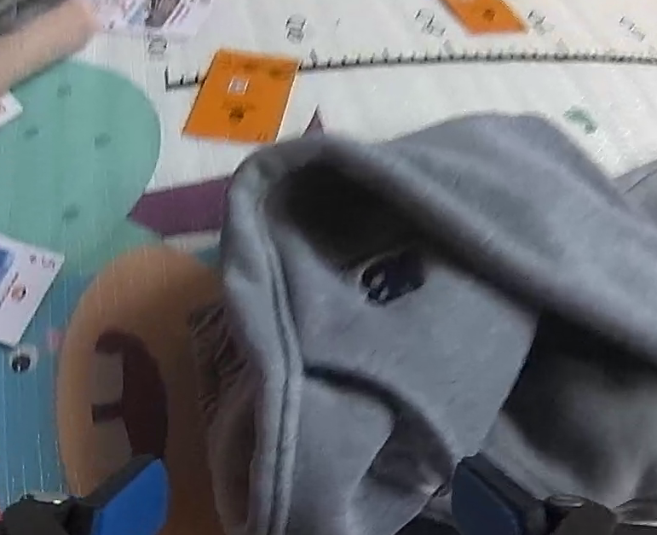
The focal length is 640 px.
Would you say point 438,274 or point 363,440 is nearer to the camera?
point 363,440

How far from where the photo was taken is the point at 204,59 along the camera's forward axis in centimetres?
40.9

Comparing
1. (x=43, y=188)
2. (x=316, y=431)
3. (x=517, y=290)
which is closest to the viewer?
(x=316, y=431)

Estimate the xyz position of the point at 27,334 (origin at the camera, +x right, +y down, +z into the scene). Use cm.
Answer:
(-14.9, 3.1, 28.8)

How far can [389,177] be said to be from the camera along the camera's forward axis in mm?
235

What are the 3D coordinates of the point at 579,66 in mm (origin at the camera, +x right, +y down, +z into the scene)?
(195, -158, 448)

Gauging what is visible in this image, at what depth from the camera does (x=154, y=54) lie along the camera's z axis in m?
0.410

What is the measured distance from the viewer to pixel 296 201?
0.802 feet

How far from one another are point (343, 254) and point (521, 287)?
0.069m

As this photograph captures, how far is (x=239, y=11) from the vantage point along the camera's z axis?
1.456 feet

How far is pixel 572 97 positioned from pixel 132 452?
0.372 metres

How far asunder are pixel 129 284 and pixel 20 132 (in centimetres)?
14.6

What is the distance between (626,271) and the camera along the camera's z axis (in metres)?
0.264

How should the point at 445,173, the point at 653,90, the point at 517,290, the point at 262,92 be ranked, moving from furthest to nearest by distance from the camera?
the point at 653,90, the point at 262,92, the point at 445,173, the point at 517,290

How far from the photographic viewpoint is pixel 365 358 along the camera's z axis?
20.6 centimetres

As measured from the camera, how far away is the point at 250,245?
0.234 m

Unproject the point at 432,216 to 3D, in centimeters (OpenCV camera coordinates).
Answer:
(3.9, -1.9, 23.4)

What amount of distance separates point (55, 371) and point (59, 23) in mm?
244

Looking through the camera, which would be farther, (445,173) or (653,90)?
(653,90)

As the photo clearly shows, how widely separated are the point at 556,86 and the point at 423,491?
1.092 feet

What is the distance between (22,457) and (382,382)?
0.563 feet

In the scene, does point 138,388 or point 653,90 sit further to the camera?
point 653,90

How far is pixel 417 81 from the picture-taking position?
41.4 centimetres
